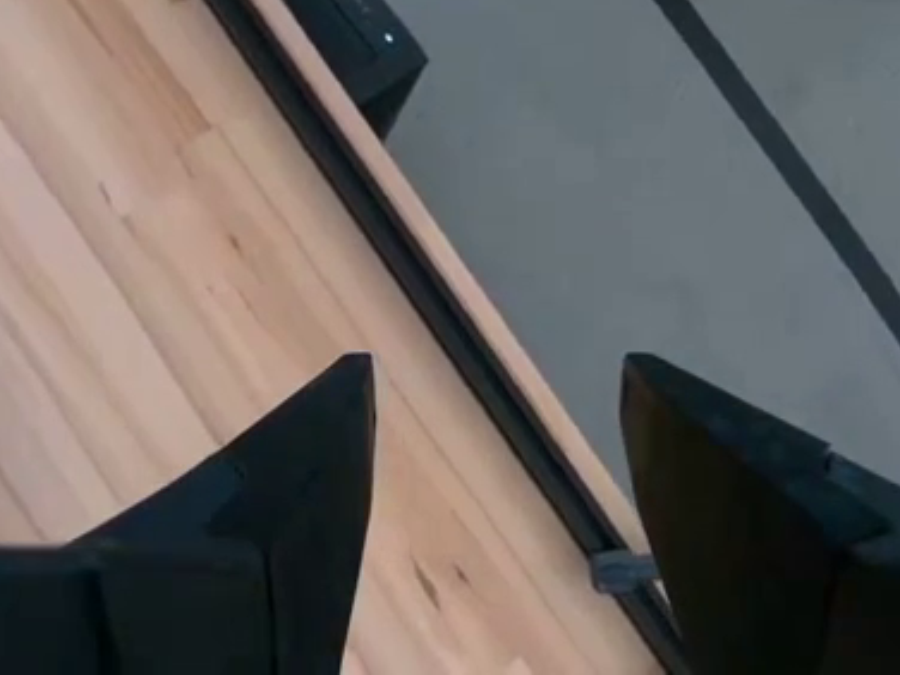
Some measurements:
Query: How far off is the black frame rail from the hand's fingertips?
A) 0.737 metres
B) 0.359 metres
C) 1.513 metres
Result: B) 0.359 metres
